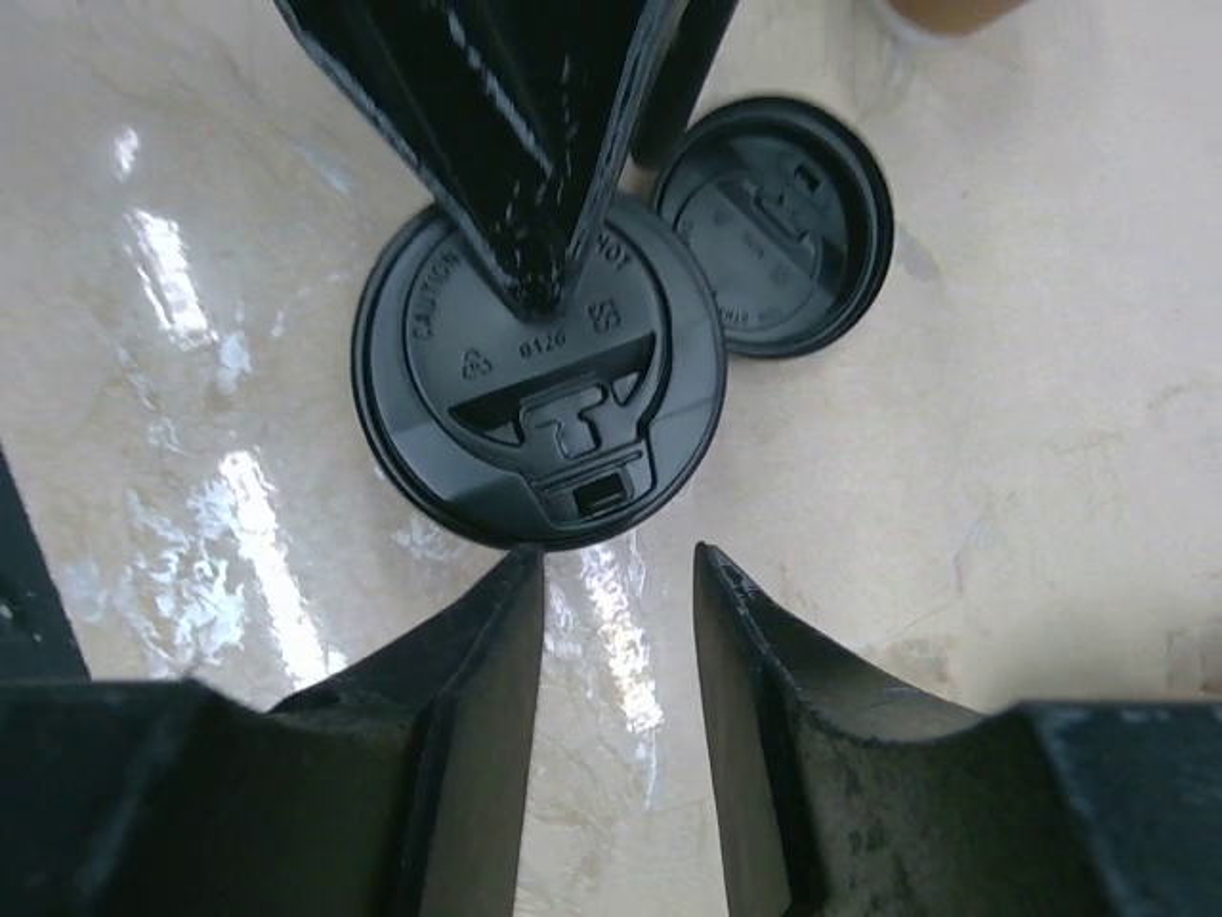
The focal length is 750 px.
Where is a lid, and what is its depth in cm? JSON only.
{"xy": [774, 195], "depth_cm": 27.8}
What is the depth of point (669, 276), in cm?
17.5
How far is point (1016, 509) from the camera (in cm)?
31.9
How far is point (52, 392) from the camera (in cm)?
23.4
